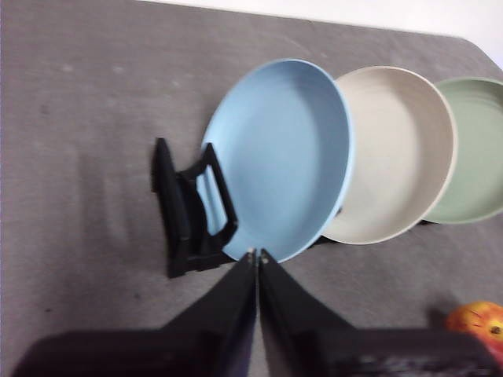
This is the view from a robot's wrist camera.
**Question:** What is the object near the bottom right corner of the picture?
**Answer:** It looks like a red and yellow apple.

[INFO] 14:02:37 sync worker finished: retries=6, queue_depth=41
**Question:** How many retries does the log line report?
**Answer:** 6 retries

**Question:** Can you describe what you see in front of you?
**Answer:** Three plates, in blue, cream and green, are standing in a row in a black rack on a dark grey surface. A red and yellow fruit sits off to the lower right. Part of a dark gripper shows at the bottom of the view.

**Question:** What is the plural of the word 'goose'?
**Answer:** Geese

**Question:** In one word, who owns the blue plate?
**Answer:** Unknown

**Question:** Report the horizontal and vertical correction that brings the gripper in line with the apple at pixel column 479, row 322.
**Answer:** 23.1 cm to the right, 19.0 cm down

